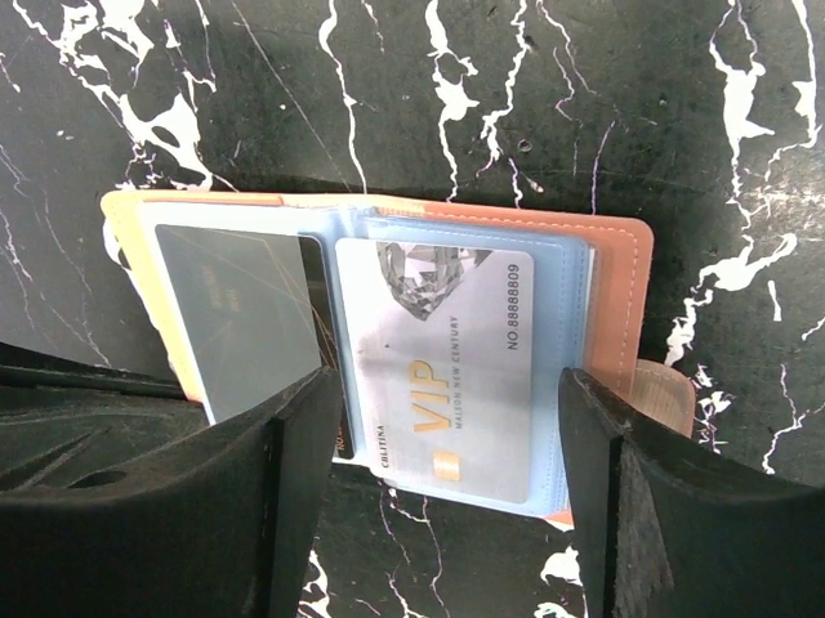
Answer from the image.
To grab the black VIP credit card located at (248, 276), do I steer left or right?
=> left
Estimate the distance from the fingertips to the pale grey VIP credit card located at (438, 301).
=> 0.021 m
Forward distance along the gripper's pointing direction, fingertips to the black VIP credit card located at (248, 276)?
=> 0.034 m
